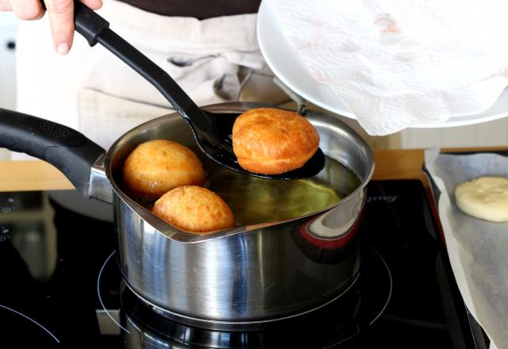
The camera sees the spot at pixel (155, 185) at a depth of 80.1cm.
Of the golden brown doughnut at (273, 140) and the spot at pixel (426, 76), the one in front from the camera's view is the golden brown doughnut at (273, 140).
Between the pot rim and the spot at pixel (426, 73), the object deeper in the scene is the spot at pixel (426, 73).
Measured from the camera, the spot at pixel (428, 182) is 96.0cm away.
